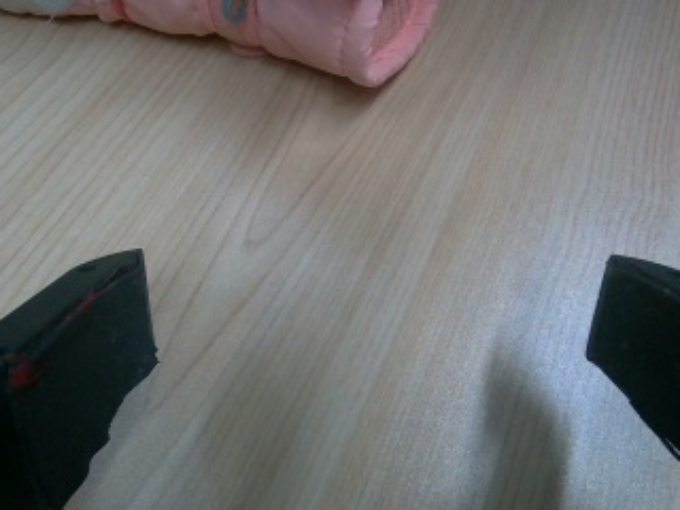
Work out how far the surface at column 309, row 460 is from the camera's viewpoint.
102 millimetres

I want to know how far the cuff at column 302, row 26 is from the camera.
137 millimetres

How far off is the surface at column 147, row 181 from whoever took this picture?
140 millimetres

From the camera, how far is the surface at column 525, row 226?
129 millimetres

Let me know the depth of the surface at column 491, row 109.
150 millimetres

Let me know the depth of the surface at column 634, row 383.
79 millimetres

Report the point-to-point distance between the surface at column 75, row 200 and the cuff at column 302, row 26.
87 millimetres

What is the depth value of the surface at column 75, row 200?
137 millimetres

